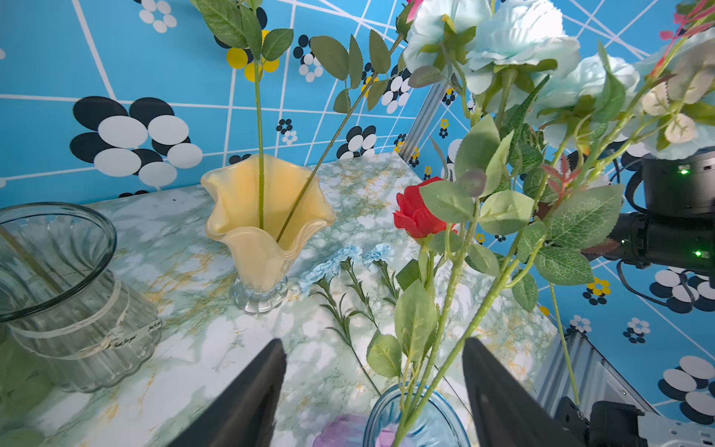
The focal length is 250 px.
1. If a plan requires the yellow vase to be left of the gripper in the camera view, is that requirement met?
yes
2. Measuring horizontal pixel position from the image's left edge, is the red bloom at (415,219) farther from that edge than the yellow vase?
yes
